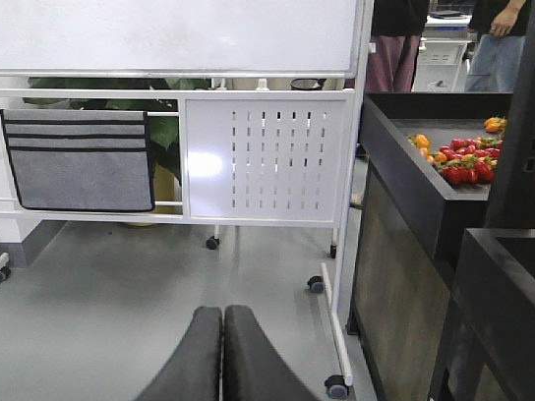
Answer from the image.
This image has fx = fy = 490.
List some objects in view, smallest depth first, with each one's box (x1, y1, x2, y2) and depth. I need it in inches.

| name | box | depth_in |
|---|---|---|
| orange bell pepper | [412, 134, 431, 148] | 41.3 |
| orange bell pepper | [484, 117, 507, 134] | 47.4 |
| gray towel | [0, 109, 154, 212] | 53.3 |

